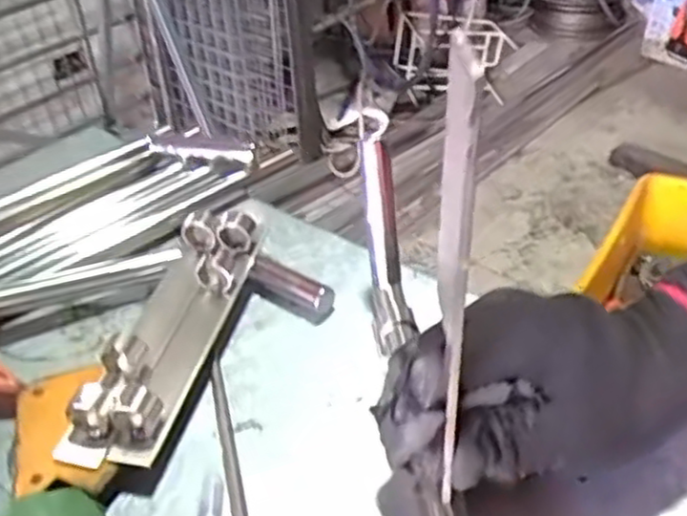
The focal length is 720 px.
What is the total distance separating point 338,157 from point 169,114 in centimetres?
68.5

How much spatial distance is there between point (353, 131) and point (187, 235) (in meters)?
2.016

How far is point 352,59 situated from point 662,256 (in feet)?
4.976

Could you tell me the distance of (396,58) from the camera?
2860 millimetres

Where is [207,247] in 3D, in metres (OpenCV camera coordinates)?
(-0.091, -0.007, 0.484)

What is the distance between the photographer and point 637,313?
0.334m

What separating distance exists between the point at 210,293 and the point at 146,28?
2.171 meters

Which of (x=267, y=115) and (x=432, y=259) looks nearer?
(x=432, y=259)

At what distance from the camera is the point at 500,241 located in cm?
200.4

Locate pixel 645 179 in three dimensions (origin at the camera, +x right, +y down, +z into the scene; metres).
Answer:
(0.693, -0.181, 1.663)

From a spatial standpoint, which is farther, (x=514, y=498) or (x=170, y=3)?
(x=170, y=3)

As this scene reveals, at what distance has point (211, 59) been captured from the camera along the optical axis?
2.204 metres

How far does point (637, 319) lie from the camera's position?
12.99 inches

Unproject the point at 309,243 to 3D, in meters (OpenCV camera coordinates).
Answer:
(-0.024, -0.011, 0.517)

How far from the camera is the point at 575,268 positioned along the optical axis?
1.975 metres

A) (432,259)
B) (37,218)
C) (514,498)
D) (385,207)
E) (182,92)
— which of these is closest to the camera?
(514,498)

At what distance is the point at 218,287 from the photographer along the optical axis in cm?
45.1

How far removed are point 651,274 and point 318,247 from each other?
137.4cm

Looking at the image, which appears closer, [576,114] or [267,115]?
[267,115]

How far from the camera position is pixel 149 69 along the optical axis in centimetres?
249.5

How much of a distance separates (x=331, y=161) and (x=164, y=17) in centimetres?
66.2

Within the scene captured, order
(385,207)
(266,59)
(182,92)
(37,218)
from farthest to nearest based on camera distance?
(182,92) > (266,59) > (37,218) > (385,207)

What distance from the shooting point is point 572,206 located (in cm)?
207.8
